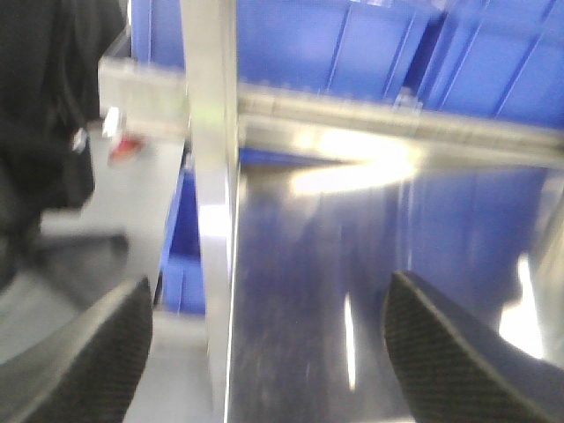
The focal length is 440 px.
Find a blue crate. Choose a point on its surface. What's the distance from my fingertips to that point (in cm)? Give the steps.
Where the fingertips would meet: pixel (273, 301), depth ≈ 12.0 cm
Blue crate: pixel (181, 266), depth ≈ 86.7 cm
Ahead = object depth − fingertip depth = 86.7 − 12.0 = 74.7 cm
Right of the fingertips ≈ -18.2 cm
Down from the fingertips ≈ 11.7 cm
Total distance = √(ahead² + right² + down²) = √(74.7² + (-18.2)² + 11.7²) = 77.8 cm
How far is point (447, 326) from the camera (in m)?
0.088
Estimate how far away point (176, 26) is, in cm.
64.3
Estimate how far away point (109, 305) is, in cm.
9.7
